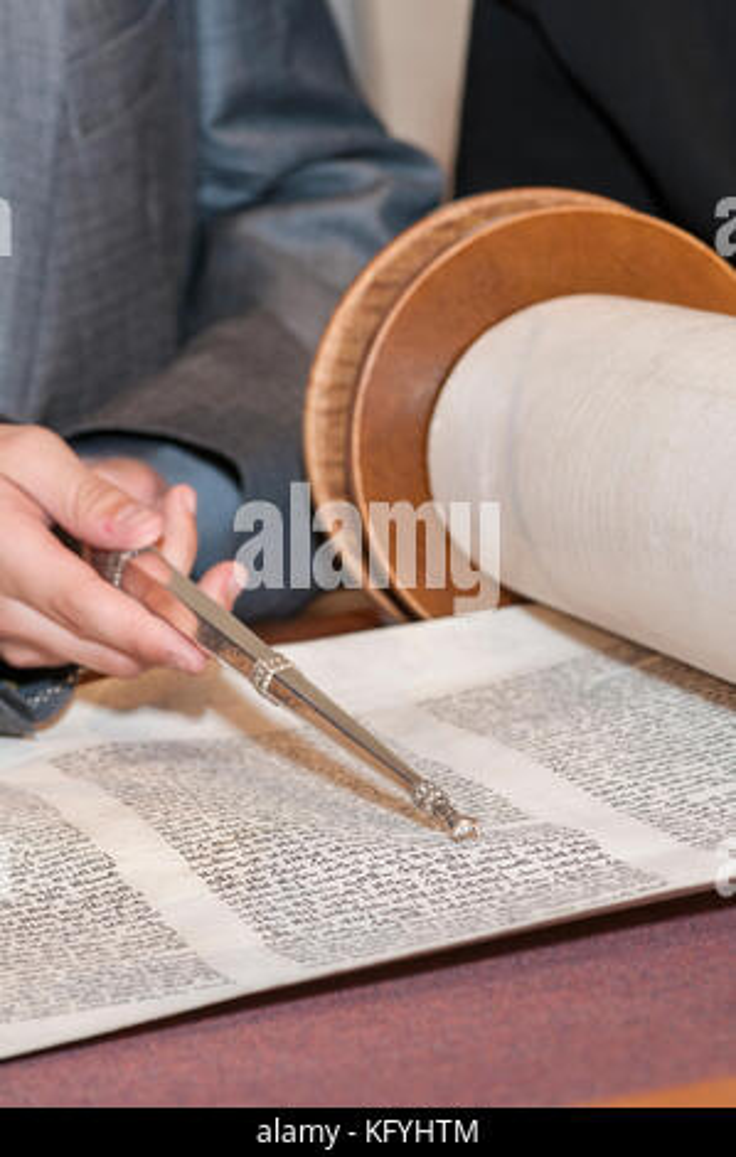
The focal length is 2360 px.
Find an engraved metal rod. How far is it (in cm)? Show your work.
Location: (264, 668)
Endpoints: (87, 555), (476, 830)
Size in pixels = √((476 - 87)² + (830 - 555)²) = 476 px
Real size ≈ 17.0 cm
Distance = focal length · real size / size in pixels = 2360 · 17.0 / 476 = 84.3 cm
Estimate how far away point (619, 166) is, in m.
1.210
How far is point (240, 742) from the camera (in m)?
0.895
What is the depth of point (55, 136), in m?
1.213
